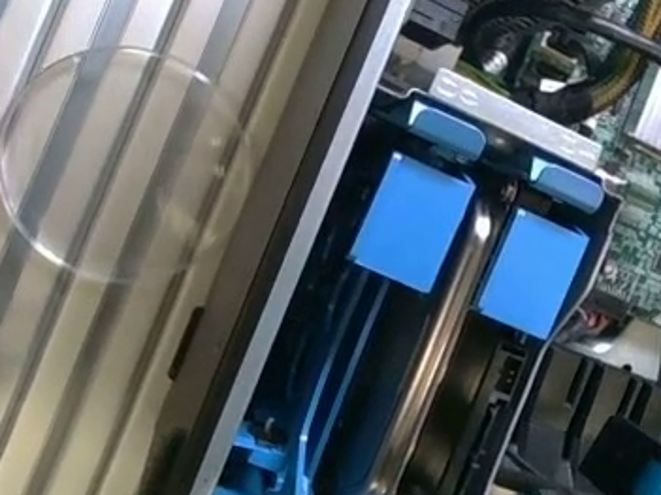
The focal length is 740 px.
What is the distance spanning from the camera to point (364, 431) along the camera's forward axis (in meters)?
0.187

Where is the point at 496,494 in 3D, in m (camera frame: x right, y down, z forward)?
(0.053, 0.078, 0.232)

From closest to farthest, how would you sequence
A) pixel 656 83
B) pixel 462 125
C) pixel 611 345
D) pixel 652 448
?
pixel 652 448 < pixel 462 125 < pixel 656 83 < pixel 611 345

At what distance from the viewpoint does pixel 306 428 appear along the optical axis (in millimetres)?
192

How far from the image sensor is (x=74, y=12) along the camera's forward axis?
0.306 m

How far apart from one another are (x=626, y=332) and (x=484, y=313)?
204 mm

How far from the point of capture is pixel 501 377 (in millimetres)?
178

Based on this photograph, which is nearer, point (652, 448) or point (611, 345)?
point (652, 448)

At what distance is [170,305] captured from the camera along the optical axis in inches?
12.69

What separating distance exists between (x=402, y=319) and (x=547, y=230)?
42 millimetres

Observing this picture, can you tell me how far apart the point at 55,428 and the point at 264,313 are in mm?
208

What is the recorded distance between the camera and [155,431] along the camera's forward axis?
30.0cm

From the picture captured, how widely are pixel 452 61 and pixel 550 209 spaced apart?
6.4 centimetres

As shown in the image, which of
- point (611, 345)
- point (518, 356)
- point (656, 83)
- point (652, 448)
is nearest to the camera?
point (652, 448)

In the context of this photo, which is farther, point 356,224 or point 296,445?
point 296,445

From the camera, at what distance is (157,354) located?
323 mm

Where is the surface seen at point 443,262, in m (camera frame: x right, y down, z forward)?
(0.028, 0.004, 0.179)

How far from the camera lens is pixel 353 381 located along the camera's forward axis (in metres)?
0.192

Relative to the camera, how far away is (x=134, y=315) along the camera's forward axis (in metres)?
0.321

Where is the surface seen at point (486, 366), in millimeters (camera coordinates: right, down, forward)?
(38, 29, 177)

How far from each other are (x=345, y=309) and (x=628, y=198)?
18.6cm

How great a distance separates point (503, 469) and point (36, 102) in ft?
0.750

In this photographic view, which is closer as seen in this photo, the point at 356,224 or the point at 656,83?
the point at 356,224
